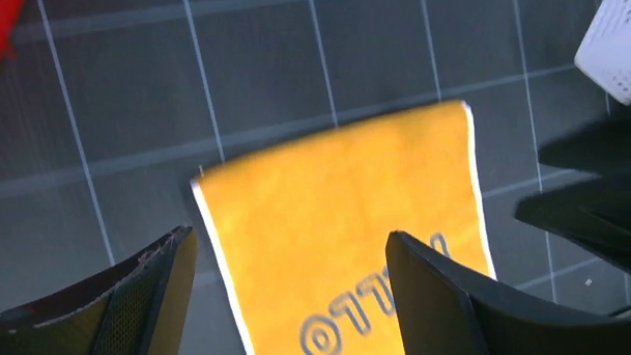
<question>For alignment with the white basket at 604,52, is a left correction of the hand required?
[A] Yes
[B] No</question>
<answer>[B]</answer>
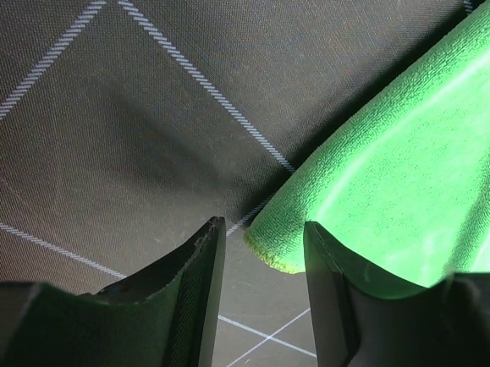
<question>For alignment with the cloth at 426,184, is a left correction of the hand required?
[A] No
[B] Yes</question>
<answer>[A]</answer>
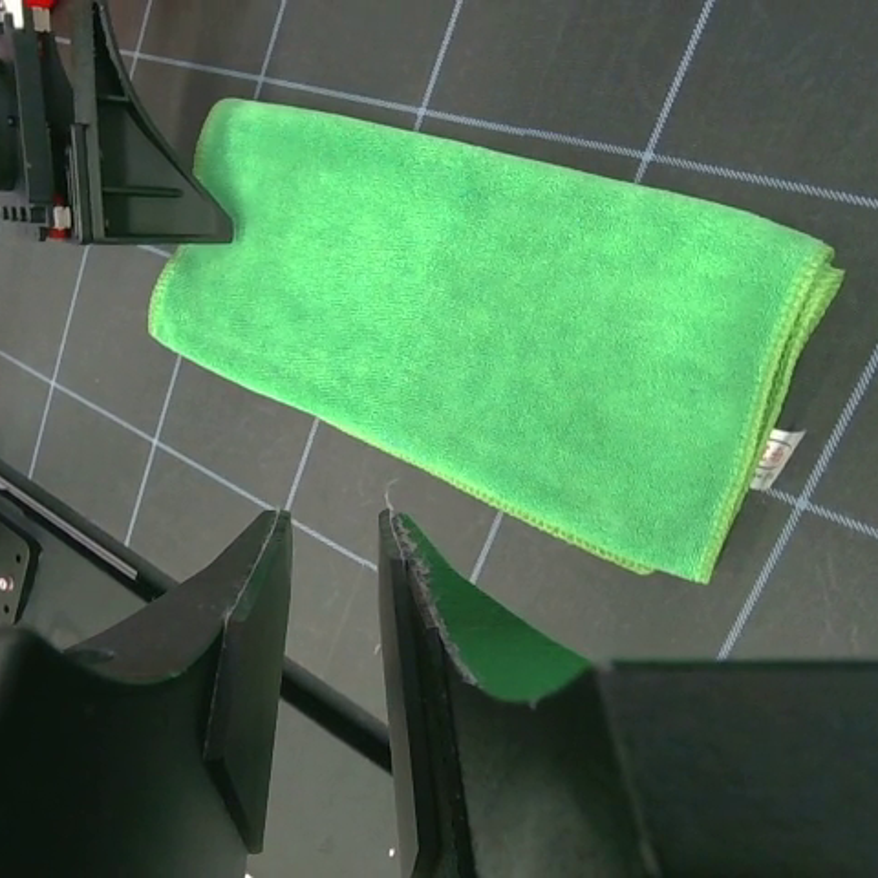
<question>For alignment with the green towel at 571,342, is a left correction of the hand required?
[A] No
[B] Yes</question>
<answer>[A]</answer>
